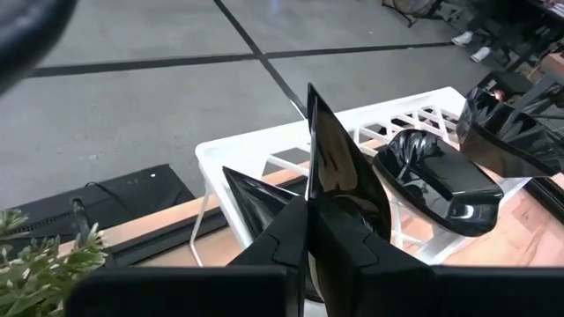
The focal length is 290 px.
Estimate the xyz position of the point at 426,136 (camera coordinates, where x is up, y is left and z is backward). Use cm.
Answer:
(2.1, -12.0, -23.9)

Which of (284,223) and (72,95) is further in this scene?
(72,95)

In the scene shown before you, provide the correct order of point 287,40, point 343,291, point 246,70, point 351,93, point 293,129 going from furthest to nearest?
point 287,40, point 351,93, point 246,70, point 293,129, point 343,291

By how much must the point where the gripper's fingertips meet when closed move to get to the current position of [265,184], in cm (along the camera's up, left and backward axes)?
(0.4, 2.2, -7.7)

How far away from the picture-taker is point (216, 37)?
2.137 metres

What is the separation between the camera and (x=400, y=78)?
8.965 feet

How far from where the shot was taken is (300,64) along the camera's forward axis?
229.1cm

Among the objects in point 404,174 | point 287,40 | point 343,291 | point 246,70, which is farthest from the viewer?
point 287,40

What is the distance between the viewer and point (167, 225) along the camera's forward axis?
0.295 m

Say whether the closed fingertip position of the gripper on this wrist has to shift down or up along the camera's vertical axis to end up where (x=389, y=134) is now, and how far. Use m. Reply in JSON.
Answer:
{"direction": "up", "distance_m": 0.047}

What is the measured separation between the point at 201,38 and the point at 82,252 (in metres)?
2.206

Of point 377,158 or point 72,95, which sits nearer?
point 377,158

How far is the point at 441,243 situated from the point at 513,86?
254.4 cm

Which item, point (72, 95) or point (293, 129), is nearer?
point (293, 129)

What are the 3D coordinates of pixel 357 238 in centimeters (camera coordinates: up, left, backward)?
(-1.9, -1.8, -7.1)

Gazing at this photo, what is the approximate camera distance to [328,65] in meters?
2.424

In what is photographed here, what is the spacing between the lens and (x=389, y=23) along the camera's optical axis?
361.3 cm

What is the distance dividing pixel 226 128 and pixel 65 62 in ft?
3.038

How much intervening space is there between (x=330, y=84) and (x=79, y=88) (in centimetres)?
164.1

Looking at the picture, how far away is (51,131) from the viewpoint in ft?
4.124

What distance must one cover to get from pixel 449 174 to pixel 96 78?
1.789m

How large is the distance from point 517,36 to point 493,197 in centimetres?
449.3

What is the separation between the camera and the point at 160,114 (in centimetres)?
151.8

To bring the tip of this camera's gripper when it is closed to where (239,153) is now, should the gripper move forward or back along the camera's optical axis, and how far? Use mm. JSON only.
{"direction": "forward", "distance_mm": 102}

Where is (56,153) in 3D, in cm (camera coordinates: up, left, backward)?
(3.4, 96.7, -120.3)

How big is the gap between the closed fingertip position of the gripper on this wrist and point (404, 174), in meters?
0.131

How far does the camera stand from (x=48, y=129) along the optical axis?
1258 millimetres
